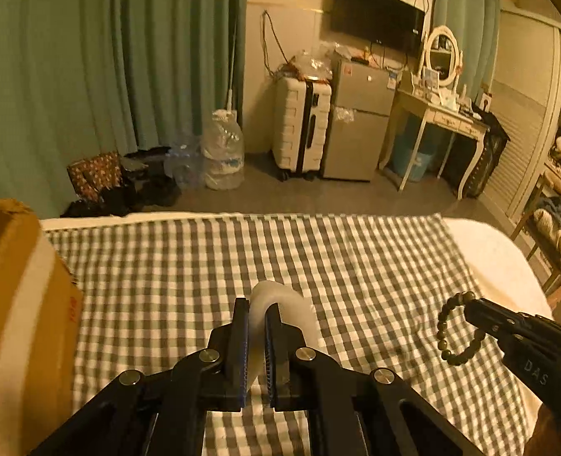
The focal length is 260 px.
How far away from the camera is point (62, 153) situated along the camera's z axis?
0.961 meters

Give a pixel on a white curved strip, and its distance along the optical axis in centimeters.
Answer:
(284, 301), 11.7 centimeters

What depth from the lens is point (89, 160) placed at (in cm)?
116.5

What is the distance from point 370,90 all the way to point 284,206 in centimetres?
88.0

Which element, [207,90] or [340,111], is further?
[207,90]

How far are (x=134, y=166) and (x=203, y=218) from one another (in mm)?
1468

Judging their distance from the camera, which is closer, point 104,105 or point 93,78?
point 93,78

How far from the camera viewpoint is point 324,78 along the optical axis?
1271mm

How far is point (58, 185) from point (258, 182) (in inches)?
46.00

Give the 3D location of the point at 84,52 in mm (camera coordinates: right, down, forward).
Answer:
(-1083, -1055, 890)

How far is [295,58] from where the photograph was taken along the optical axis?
1.330 m

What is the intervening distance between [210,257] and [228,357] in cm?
23.1

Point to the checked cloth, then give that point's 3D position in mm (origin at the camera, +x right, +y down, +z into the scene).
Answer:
(347, 255), at (86, 35, 323)

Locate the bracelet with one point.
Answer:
[451, 330]

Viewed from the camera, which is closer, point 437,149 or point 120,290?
point 120,290

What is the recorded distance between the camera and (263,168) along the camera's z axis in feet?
5.609

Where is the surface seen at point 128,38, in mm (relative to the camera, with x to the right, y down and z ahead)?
(-979, -1323, 1162)

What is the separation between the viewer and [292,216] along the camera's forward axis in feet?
1.172

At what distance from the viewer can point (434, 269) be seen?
32.3 cm

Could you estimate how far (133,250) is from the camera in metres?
0.281
